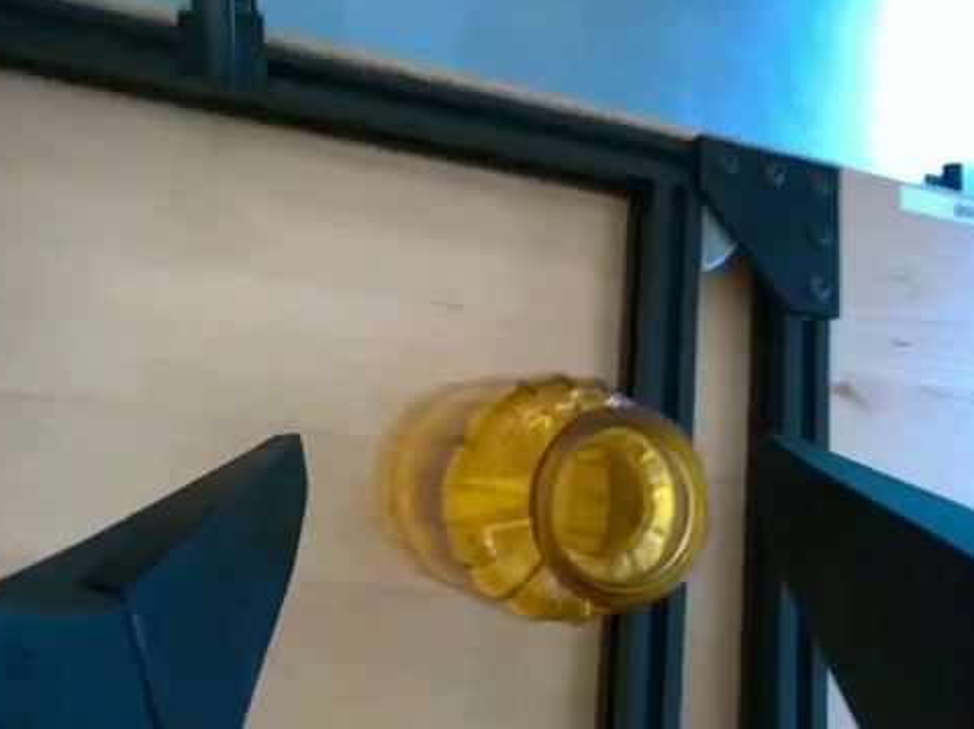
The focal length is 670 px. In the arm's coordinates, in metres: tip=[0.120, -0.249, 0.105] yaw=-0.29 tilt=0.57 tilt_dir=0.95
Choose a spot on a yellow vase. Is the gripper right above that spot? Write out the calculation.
Yellow vase: at (556, 495)
Where the gripper would land: (492, 477)
Gap right in the image ≈ 0.009 m
Gap up in the image ≈ -0.003 m
Image right, in the arm's axes = (cos(yaw), sin(yaw)) = (cos(-0.29), sin(-0.29)) = (0.958, -0.286)
Image up, in the arm's axes = (-sin(yaw), cos(yaw)) = (0.286, 0.958)
Move = gap right × image right + gap up × image up = 0.009 × (0.958, -0.286) + (-0.003) × (0.286, 0.958) = (0.008, -0.005) m
Target = tip + move = (0.120, -0.249) + (0.008, -0.005) = (0.128, -0.254) m
Distance to move = √(0.008² + (-0.005)²) = 0.009 m
Lined up (within 0.02 m)? 0.009 < 0.02, so yes
